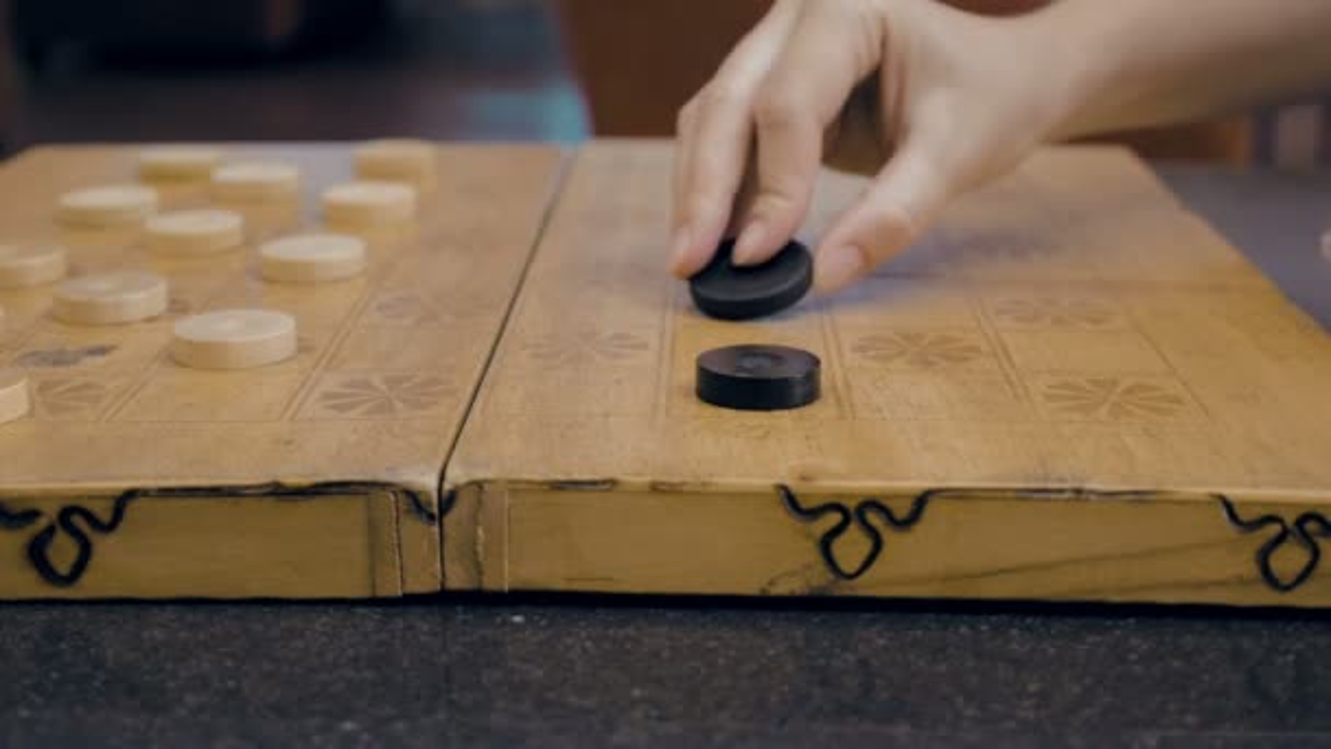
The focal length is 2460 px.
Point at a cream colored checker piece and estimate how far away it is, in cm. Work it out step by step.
Pixel: (235, 340)
Edge pixels: (171, 344), (294, 333)
Apparent span = sqrt((294 - 171)^2 + (344 - 333)^2) = 123 px
Actual span: about 3.0 cm
Depth = focal length * actual span / apparent span = 2460 * 3.0 / 123 = 60.0 cm
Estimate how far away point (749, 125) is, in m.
0.667
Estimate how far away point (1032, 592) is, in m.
0.520
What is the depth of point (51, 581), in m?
0.519
